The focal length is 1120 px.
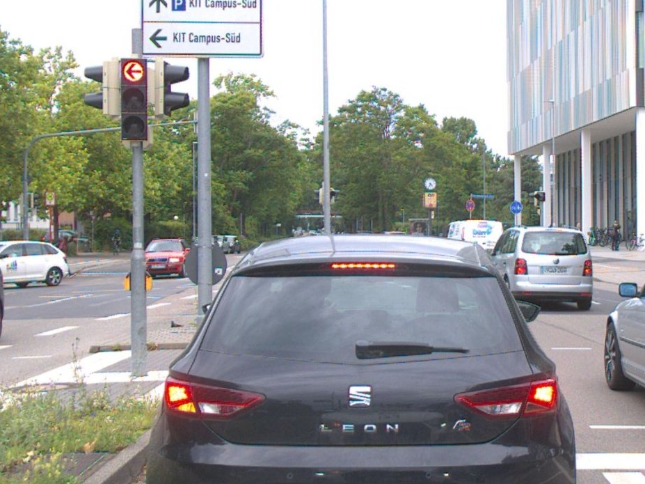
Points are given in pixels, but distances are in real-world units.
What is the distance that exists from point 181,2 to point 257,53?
128 cm

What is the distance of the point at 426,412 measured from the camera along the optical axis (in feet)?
13.2

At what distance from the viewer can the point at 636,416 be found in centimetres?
903

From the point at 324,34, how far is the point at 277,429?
39.1 meters

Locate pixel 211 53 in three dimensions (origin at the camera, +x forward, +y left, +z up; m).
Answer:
(16.12, 1.57, 2.54)

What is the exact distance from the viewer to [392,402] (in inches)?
159

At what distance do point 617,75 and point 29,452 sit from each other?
212 ft

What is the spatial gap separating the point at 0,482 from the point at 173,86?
6593 millimetres

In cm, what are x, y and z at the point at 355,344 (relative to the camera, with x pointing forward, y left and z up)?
(414, -12, -36)

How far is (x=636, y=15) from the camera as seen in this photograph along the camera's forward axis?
65.1m

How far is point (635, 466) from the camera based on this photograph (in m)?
7.10

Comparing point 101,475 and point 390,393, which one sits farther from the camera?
point 101,475

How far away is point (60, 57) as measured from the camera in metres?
74.7

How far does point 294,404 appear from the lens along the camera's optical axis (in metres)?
4.06

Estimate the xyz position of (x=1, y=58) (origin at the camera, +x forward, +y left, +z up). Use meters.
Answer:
(44.41, 12.30, 6.75)

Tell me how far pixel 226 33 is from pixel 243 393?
12410 mm

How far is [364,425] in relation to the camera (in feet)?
13.4

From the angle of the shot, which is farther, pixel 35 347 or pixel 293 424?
pixel 35 347

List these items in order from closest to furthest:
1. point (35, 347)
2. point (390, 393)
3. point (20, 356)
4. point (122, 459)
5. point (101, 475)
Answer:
1. point (390, 393)
2. point (101, 475)
3. point (122, 459)
4. point (20, 356)
5. point (35, 347)

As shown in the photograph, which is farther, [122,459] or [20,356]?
[20,356]

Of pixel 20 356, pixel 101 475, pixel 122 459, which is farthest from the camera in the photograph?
pixel 20 356

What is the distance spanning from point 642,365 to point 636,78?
58374 millimetres

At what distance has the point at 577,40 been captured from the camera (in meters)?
78.1
